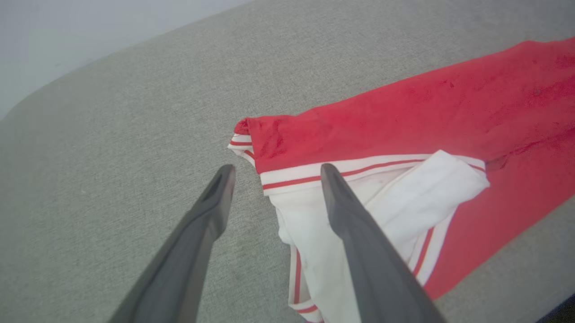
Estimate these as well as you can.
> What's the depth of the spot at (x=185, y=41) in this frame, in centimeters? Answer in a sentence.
In this image, the depth of the spot at (x=185, y=41) is roughly 32.4 centimeters.
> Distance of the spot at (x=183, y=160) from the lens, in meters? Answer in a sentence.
The distance between the lens and the spot at (x=183, y=160) is 0.217 meters.
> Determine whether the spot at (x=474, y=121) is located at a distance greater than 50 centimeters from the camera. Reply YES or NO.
NO.
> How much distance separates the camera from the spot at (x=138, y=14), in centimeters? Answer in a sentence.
From the lens, the spot at (x=138, y=14) is about 48.1 centimeters away.
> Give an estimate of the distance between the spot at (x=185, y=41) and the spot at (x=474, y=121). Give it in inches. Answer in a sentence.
From the spot at (x=185, y=41) to the spot at (x=474, y=121) it is 14.7 inches.
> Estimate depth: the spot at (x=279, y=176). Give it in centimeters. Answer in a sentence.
From where the picture was taken, the spot at (x=279, y=176) is about 17.9 centimeters away.
